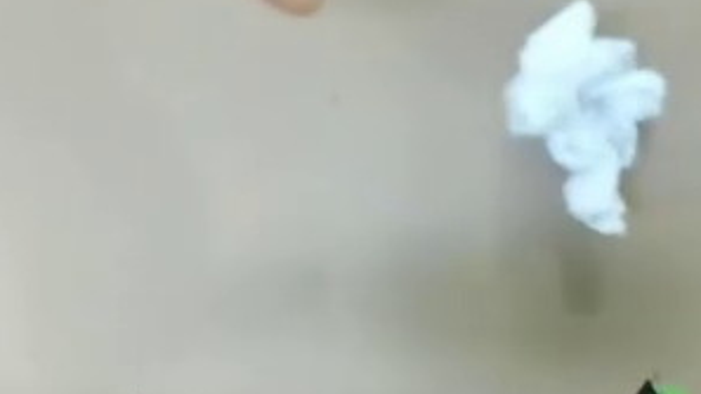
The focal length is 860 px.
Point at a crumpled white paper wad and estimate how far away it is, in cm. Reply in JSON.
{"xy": [584, 112], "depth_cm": 27.5}
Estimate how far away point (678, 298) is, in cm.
29.7
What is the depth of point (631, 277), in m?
0.300
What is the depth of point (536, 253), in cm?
30.6
